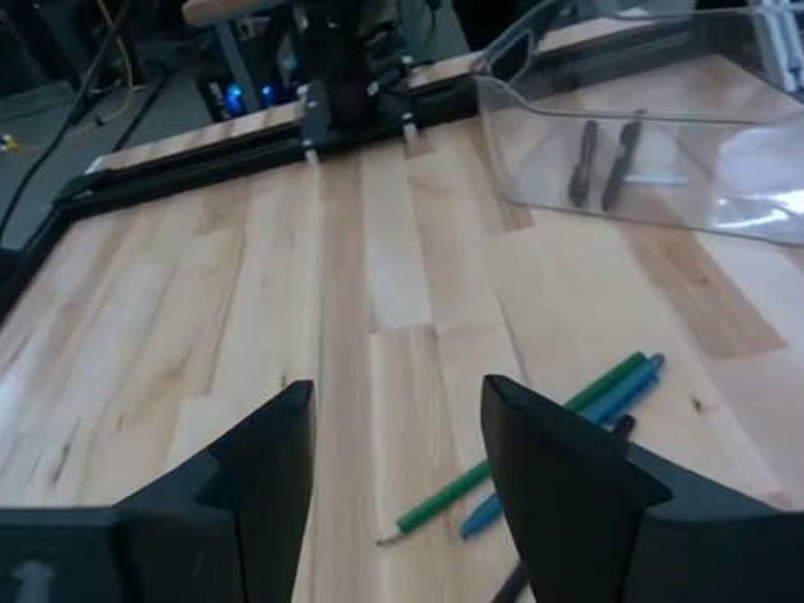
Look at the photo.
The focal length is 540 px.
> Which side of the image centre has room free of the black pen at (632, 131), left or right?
left
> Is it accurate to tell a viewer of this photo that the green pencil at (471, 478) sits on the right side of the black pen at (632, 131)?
no
